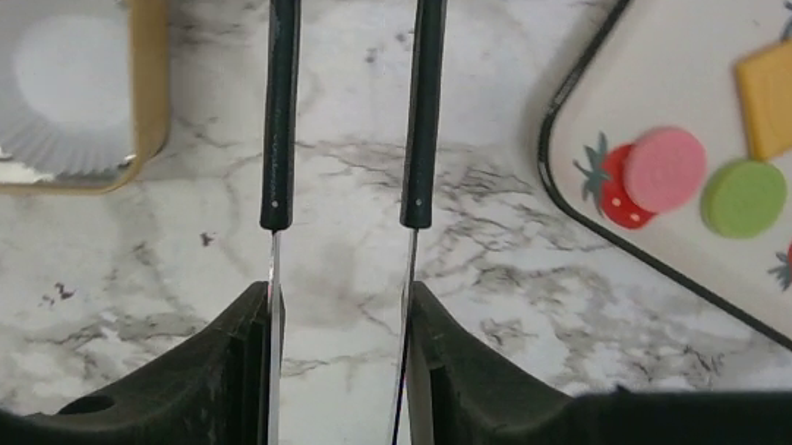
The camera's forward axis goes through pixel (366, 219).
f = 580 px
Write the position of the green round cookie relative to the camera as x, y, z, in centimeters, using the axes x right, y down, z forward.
(20.6, -1.4, 30.8)
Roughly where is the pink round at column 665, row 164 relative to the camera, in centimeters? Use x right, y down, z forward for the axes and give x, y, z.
(15.7, -2.9, 30.0)
